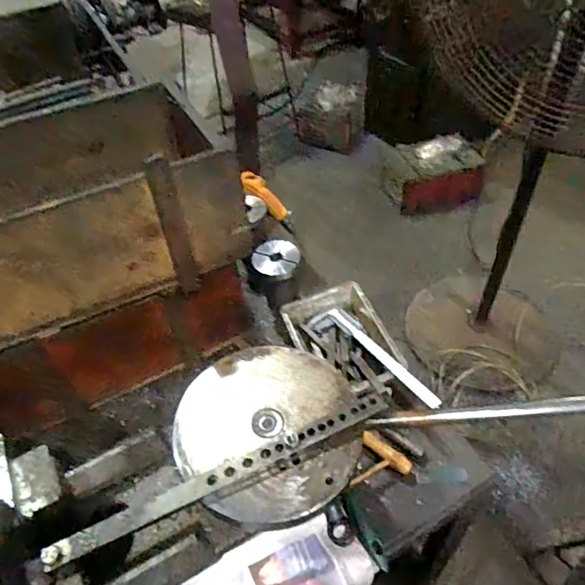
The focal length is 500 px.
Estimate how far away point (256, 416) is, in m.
0.50
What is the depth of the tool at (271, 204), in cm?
93.5
